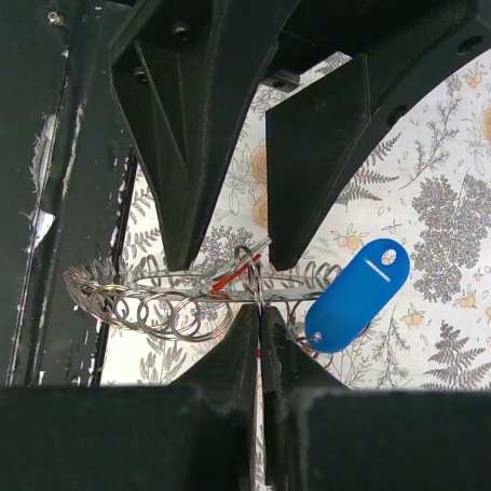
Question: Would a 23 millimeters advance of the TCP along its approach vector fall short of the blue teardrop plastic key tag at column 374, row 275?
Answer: no

